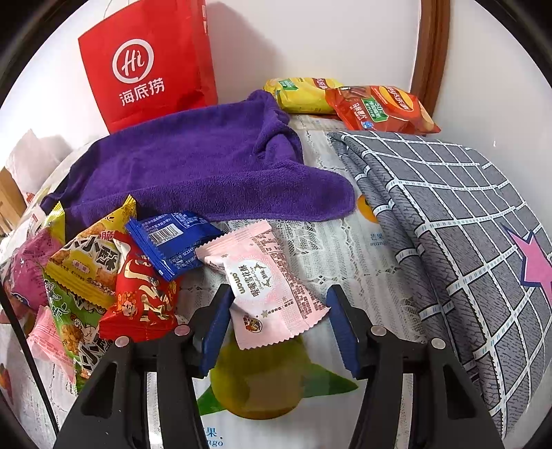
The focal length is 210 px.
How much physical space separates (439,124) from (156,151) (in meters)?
0.589

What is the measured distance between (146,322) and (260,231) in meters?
0.085

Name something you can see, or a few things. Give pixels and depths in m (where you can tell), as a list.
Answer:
- purple towel (207,173)
- red packet (138,301): 0.084 m
- grey checked cloth (449,214): 0.124 m
- yellow packet (86,263)
- blue packet (173,242): 0.114 m
- red paper bag (145,66)

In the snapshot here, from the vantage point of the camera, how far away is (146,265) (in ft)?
0.326

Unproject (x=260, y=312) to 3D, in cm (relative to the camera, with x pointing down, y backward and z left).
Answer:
(3.9, -10.4, 1.0)

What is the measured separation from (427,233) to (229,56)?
0.460 metres

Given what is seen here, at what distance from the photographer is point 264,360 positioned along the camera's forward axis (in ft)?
0.323

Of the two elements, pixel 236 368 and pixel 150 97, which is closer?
pixel 236 368

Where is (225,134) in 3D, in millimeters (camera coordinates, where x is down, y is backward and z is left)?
(-136, -258, 73)

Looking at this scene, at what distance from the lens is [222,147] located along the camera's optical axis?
23.3cm

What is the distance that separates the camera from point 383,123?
24.0 cm

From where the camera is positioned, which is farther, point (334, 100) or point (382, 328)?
point (334, 100)

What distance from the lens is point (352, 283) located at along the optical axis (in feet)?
0.417

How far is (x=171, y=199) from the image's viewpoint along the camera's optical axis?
5.54 inches

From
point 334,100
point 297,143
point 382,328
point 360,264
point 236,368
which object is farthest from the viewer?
point 334,100

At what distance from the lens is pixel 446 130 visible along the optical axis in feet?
1.095

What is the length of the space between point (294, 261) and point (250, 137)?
18.1cm

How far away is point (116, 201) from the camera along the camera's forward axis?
13.4 cm
